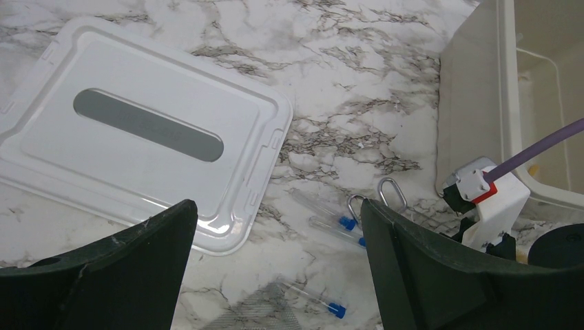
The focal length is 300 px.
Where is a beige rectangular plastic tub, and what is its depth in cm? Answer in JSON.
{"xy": [512, 72], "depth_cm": 28.9}
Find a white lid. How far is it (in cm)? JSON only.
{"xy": [200, 113], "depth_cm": 35.1}
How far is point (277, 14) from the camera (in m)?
0.429
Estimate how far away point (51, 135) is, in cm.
31.3
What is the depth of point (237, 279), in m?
0.324
